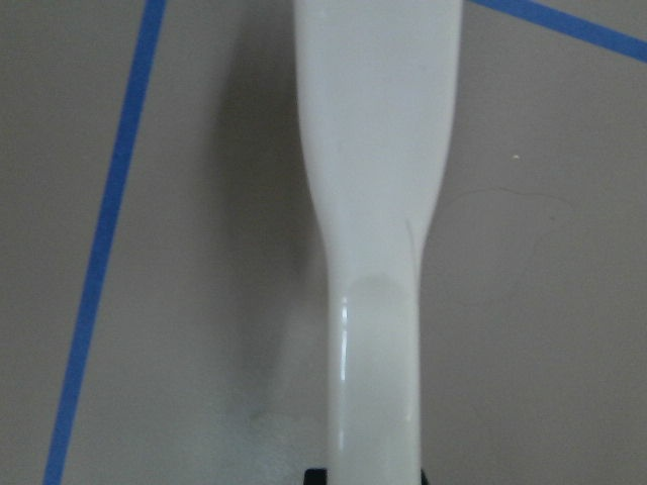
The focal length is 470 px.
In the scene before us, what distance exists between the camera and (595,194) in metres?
0.27

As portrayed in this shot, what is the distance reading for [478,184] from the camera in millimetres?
260

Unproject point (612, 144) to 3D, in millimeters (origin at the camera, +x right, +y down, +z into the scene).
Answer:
(160, -54, 260)

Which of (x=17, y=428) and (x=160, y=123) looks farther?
(x=17, y=428)

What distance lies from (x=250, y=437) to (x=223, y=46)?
0.725 feet

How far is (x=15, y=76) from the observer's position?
0.24m

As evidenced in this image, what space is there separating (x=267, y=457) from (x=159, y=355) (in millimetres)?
90

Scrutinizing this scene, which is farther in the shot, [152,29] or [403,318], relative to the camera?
[152,29]

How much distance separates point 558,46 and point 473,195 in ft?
0.29

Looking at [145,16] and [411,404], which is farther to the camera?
[145,16]

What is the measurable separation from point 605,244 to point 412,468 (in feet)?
0.66

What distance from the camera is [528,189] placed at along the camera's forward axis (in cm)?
26.2

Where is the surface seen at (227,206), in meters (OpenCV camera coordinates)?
(-0.053, -0.019, 0.254)

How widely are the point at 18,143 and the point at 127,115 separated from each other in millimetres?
59

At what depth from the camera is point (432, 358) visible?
27.7 cm

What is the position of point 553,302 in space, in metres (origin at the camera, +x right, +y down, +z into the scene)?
(0.135, 0.036, 0.276)

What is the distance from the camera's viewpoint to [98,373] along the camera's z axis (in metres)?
0.27

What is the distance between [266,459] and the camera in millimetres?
283

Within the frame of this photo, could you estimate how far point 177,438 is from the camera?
0.911 feet

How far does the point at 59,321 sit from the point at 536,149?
0.927 ft

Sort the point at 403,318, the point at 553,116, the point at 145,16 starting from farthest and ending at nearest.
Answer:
the point at 553,116 > the point at 145,16 > the point at 403,318

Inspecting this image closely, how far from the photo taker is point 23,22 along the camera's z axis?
0.768 feet

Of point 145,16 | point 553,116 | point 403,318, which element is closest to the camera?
point 403,318
